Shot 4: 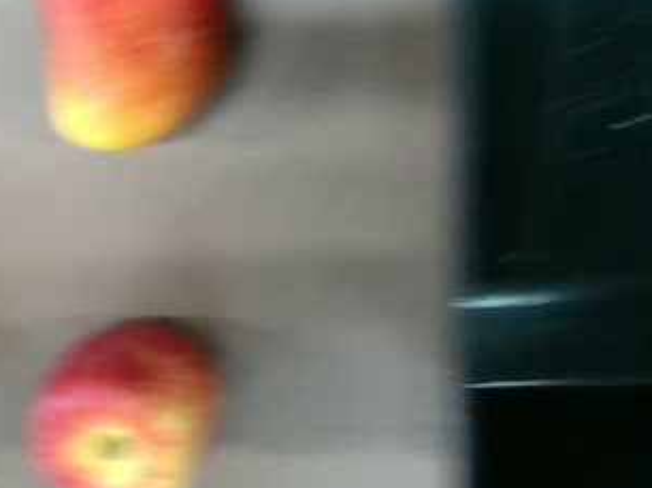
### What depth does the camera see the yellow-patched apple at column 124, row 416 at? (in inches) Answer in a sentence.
The yellow-patched apple at column 124, row 416 sits 12.1 inches from the camera.

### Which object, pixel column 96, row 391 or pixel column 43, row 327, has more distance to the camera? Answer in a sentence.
Of pixel column 96, row 391 and pixel column 43, row 327, the camera is farther from pixel column 43, row 327.

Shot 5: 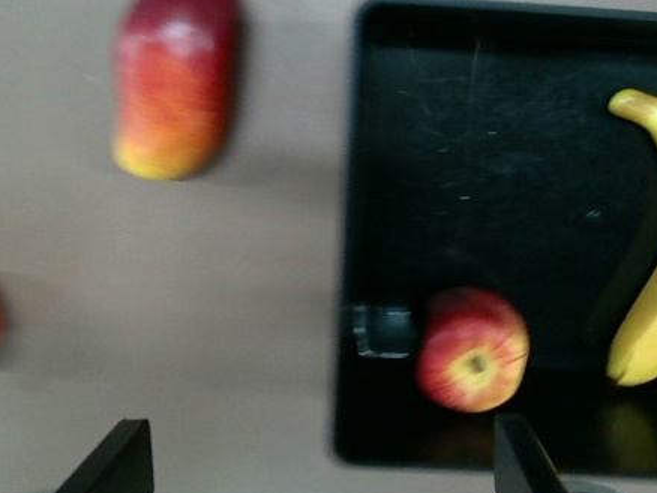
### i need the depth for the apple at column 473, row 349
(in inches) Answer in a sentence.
The scene depth at the apple at column 473, row 349 is 13.2 inches.

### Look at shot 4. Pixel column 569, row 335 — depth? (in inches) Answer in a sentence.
As far as I can tell, pixel column 569, row 335 is 13.8 inches from the camera.

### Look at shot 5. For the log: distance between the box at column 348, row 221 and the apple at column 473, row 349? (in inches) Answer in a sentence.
From the box at column 348, row 221 to the apple at column 473, row 349 it is 4.5 inches.

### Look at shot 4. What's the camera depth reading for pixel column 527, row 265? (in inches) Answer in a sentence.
The range from the camera to pixel column 527, row 265 is 13.3 inches.

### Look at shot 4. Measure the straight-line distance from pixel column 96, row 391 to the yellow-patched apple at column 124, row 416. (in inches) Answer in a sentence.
The 3D distance between pixel column 96, row 391 and the yellow-patched apple at column 124, row 416 comes to 0.6 inches.

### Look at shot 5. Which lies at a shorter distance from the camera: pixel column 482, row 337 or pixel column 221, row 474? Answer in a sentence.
Out of pixel column 482, row 337 and pixel column 221, row 474, closest to the camera is pixel column 482, row 337.

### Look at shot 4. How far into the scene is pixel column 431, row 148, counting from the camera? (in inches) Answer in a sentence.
Pixel column 431, row 148 has a depth from the camera of 12.6 inches.

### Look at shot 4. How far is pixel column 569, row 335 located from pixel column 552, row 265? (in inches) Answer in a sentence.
Between pixel column 569, row 335 and pixel column 552, row 265, the distance is 1.4 inches.

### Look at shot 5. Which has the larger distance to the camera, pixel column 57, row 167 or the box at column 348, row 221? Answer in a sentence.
Between pixel column 57, row 167 and the box at column 348, row 221, the greater distance from the camera belongs to pixel column 57, row 167.

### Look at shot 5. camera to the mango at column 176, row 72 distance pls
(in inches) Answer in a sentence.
The mango at column 176, row 72 sits 11.7 inches from the camera.

